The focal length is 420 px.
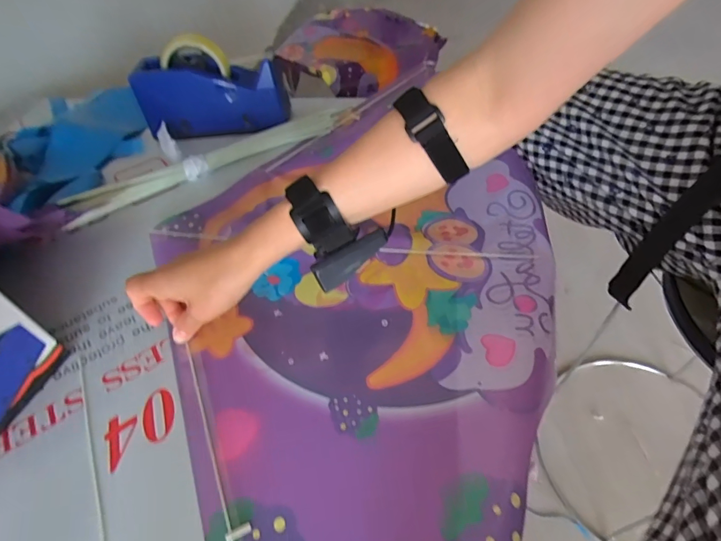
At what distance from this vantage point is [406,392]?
35.4 centimetres

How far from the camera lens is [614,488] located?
71.3cm

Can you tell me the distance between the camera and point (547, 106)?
28.8 centimetres

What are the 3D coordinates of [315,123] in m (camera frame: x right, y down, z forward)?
(-0.066, -0.218, 0.632)

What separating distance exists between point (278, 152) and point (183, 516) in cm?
45.4

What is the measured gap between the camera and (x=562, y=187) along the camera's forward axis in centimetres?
50.1

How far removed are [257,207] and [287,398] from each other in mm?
252

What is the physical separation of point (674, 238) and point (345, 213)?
29.9cm

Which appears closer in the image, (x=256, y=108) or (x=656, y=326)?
(x=256, y=108)

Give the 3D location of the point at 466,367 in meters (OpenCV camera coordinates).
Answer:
(0.091, 0.083, 0.363)

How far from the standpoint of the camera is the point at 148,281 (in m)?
0.356

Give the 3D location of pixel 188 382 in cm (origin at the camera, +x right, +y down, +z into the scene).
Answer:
(-15.0, 9.8, 37.2)

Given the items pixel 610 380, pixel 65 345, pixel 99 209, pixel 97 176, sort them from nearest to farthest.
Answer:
pixel 65 345 → pixel 99 209 → pixel 97 176 → pixel 610 380

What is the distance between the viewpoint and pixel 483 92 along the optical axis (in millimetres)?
290

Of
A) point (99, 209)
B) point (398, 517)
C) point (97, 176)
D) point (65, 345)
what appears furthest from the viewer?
point (97, 176)

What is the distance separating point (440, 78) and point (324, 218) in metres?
0.132

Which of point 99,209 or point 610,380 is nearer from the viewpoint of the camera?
point 99,209

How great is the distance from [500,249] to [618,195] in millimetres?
126

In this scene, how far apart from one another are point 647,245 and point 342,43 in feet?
2.631

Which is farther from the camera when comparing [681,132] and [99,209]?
[99,209]

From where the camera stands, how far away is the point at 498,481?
0.305 m

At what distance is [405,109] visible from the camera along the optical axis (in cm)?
31.3

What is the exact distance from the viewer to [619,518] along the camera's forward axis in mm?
684
